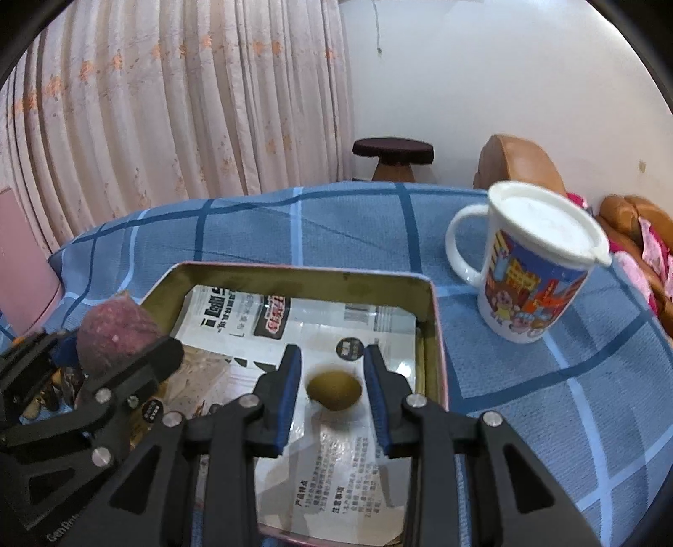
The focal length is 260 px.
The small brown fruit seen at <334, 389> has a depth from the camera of 12.6 centimetres.
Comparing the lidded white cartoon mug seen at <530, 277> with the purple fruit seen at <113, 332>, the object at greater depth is the lidded white cartoon mug.
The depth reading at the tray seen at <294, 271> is 17.6 centimetres.
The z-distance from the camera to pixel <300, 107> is 155.0 centimetres.
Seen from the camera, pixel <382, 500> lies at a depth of 9.4 centimetres.
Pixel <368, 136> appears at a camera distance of 213.6 centimetres.
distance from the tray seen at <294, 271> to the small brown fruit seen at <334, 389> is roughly 8.5 centimetres
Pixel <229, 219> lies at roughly 24.3 centimetres from the camera.
